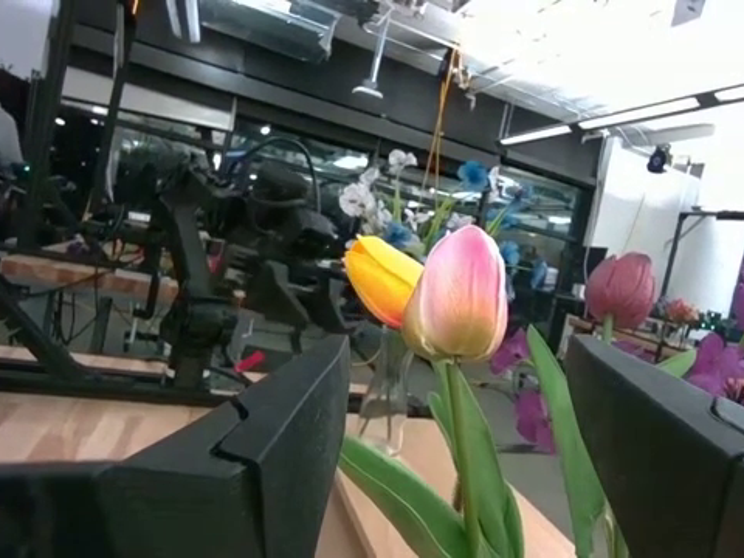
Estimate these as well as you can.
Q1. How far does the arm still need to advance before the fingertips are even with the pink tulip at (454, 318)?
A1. 2.2in

